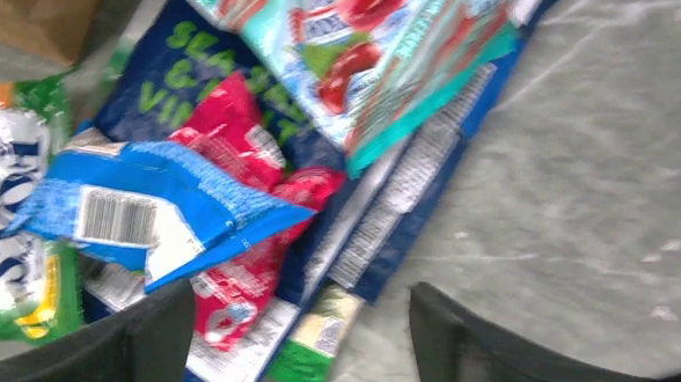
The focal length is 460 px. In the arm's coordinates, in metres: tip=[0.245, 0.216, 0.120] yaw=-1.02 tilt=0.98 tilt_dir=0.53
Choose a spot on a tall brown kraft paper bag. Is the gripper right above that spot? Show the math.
Tall brown kraft paper bag: pixel (34, 6)
Spot straight below the gripper: (308, 284)
Offset right in the image ≈ -0.129 m
Offset up in the image ≈ 0.128 m
Image right, in the arm's axes = (cos(yaw), sin(yaw)) = (cos(-1.02), sin(-1.02)) = (0.523, -0.852)
Image up, in the arm's axes = (-sin(yaw), cos(yaw)) = (0.852, 0.523)
Move = offset right * image right + offset up * image up = -0.129 * (0.523, -0.852) + 0.128 * (0.852, 0.523) = (0.042, 0.177) m
Target = tip + move = (0.245, 0.216) + (0.042, 0.177) = (0.287, 0.393) m
Distance to move = sqrt(0.042^2 + 0.177^2) = 0.182 m
Lined up (within 0.02 m)? 0.182 >= 0.02, so no
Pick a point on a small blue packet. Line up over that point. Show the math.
Small blue packet: pixel (144, 206)
Spot straight below the gripper: (308, 284)
Offset right in the image ≈ -0.069 m
Offset up in the image ≈ 0.032 m
Image right, in the arm's axes = (cos(yaw), sin(yaw)) = (cos(-1.02), sin(-1.02)) = (0.523, -0.852)
Image up, in the arm's axes = (-sin(yaw), cos(yaw)) = (0.852, 0.523)
Move = offset right * image right + offset up * image up = -0.069 * (0.523, -0.852) + 0.032 * (0.852, 0.523) = (-0.009, 0.076) m
Target = tip + move = (0.245, 0.216) + (-0.009, 0.076) = (0.236, 0.292) m
Distance to move = sqrt((-0.009)^2 + 0.076^2) = 0.077 m
Lined up before moving (within 0.02 m)? 0.077 >= 0.02, so no
